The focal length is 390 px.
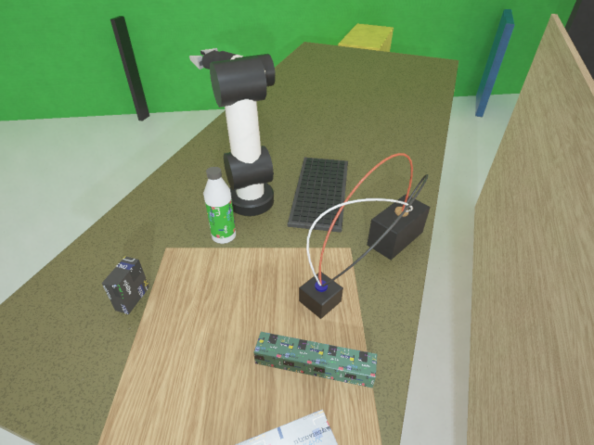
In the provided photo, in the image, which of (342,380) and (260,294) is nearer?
(342,380)

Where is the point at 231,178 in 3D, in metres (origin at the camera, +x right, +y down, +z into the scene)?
(-0.152, -0.103, 0.904)

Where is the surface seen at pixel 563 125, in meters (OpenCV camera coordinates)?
(0.788, -0.286, 1.147)

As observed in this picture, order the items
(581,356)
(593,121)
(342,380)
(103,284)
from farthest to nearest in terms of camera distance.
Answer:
1. (593,121)
2. (581,356)
3. (103,284)
4. (342,380)

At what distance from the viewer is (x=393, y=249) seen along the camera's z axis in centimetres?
83.1

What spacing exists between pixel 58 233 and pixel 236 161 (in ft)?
5.520

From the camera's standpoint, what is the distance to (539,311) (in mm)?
990

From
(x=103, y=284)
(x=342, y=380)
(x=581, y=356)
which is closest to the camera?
(x=342, y=380)

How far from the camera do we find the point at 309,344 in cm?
65.5

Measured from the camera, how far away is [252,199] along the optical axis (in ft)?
3.139

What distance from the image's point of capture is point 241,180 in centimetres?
89.4

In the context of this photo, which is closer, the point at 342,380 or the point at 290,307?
the point at 342,380

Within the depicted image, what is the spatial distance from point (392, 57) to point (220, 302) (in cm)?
155.8

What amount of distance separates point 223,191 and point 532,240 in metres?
0.945

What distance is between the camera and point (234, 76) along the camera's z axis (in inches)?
30.34

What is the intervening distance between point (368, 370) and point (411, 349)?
11.6cm

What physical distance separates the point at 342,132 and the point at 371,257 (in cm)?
57.5

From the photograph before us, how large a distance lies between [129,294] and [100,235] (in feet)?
0.828

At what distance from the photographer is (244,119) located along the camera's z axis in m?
0.830

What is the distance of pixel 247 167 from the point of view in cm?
88.9

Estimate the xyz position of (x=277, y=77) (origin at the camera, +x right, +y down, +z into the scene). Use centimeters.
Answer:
(-8.1, -61.8, 165.2)

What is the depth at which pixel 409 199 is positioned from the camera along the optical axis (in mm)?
851

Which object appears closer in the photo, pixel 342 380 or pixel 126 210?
pixel 342 380
